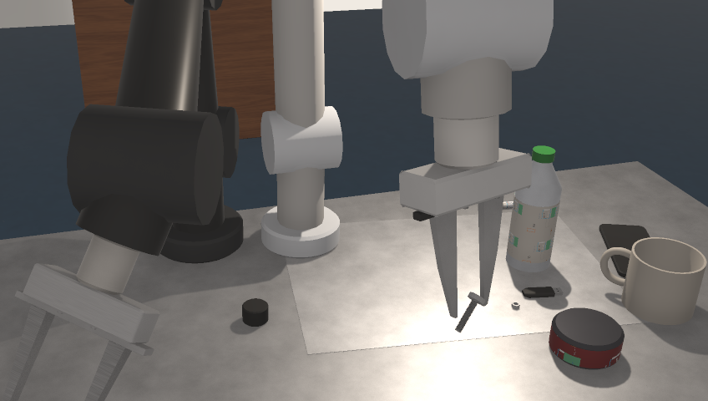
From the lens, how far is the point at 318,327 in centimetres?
103.1

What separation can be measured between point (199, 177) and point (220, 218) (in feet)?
1.64

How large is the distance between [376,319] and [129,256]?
0.42 m

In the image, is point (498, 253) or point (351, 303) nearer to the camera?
point (351, 303)

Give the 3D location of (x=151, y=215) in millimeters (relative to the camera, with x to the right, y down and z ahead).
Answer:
(-168, 13, 688)

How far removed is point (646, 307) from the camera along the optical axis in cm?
106.0

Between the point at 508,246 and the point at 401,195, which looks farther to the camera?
the point at 508,246

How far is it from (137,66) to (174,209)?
167 mm

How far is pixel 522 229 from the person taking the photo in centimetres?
114.0

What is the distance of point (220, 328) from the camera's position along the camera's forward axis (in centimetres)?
102.2

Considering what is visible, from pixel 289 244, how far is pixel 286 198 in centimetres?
6.5

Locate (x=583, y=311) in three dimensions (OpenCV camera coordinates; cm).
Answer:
(28.2, 13.6, 101.9)

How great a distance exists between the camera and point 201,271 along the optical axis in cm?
113.9

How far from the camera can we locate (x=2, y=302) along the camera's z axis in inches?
41.56

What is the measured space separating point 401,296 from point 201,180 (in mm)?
473

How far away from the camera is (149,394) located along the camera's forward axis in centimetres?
90.9

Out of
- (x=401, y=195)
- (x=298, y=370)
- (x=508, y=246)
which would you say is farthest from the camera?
(x=508, y=246)

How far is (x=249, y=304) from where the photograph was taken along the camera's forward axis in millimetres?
1031

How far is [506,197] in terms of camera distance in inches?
54.04

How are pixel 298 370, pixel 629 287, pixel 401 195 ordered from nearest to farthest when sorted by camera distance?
pixel 401 195 → pixel 298 370 → pixel 629 287

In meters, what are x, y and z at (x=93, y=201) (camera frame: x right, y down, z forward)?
(-0.216, 0.001, 0.687)

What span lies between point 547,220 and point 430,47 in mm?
625
